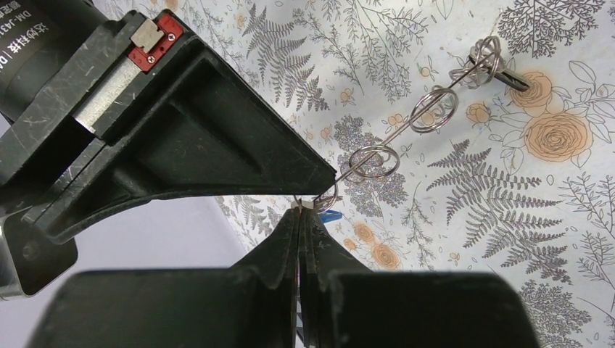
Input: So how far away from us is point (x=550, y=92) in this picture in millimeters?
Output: 225 millimetres
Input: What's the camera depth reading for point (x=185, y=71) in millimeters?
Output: 115 millimetres
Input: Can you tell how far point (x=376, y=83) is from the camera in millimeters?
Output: 313 millimetres
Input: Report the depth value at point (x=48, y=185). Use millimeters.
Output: 123 millimetres
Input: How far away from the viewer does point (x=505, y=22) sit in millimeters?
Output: 225 millimetres
